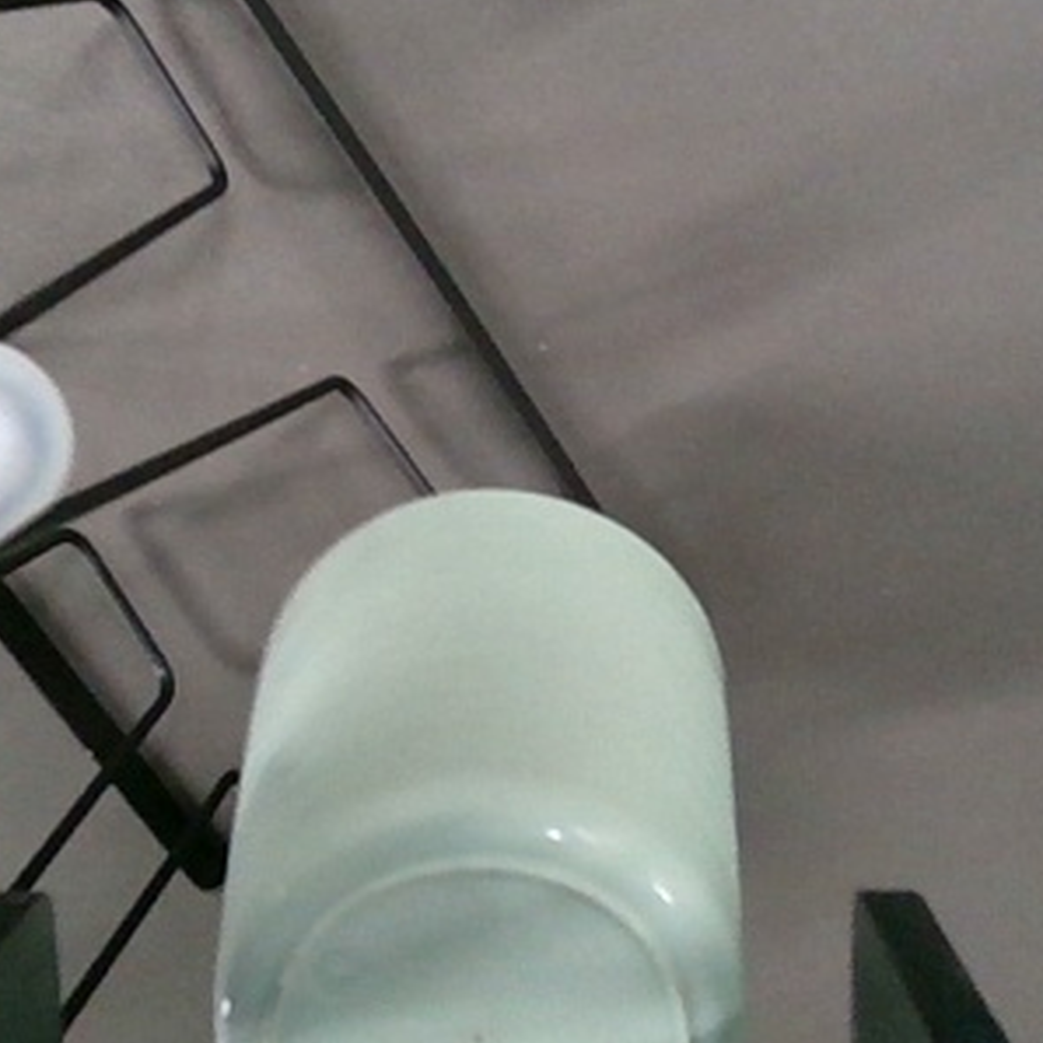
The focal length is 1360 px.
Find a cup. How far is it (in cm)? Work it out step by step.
Position in the image: (481, 929)
Edge pixels: (229, 868), (736, 868)
Size in pixels = 736 - 229 = 507 px
Physical size ~ 6.1 cm
Depth = focal length * physical size / size in pixels = 1360 * 6.1 / 507 = 16.4 cm
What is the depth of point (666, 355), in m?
0.28
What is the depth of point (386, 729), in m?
0.16
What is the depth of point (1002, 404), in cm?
27.6
